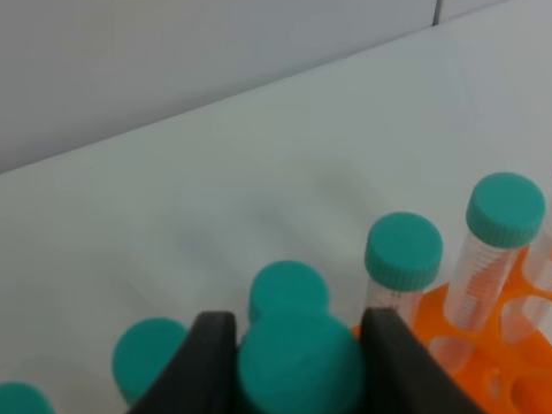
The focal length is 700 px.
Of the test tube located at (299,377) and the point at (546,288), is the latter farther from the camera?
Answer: Yes
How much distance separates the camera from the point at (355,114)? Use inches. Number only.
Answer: 15.9
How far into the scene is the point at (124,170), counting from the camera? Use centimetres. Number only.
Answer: 37.3
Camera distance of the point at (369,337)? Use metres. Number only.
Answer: 0.110
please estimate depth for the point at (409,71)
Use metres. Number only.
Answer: 0.431
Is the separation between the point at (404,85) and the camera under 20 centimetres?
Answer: No
